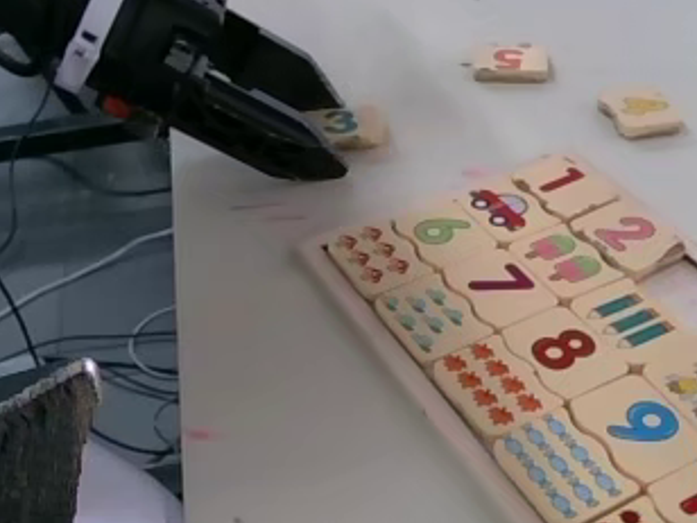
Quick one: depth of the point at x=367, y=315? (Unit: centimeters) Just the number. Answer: 30.7
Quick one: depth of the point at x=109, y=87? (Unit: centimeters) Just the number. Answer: 35.0
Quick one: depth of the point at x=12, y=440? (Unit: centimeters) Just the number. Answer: 7.6
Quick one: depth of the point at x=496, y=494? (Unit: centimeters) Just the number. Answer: 24.8
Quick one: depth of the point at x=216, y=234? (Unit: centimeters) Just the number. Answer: 35.3
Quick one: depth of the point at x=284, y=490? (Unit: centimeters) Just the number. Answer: 25.4
